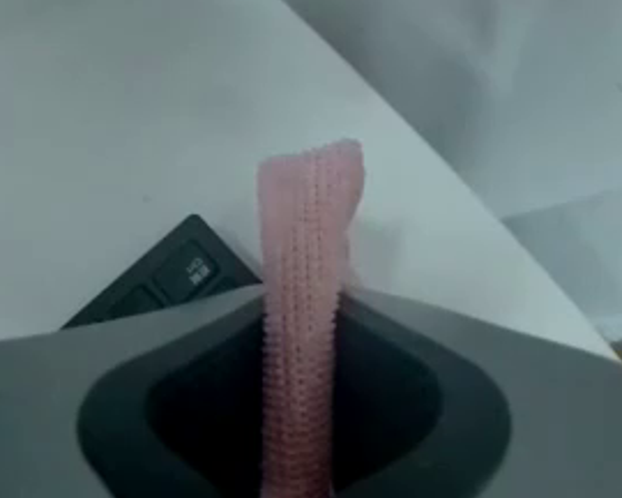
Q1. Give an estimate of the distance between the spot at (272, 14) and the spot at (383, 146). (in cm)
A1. 10.2 centimeters

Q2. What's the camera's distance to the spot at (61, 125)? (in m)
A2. 0.136 meters

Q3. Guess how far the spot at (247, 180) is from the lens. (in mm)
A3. 159 millimeters

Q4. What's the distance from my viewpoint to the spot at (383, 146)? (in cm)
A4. 18.1 centimeters

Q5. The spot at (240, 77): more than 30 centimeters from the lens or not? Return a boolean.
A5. False

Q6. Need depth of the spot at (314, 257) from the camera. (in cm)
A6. 9.5 centimeters

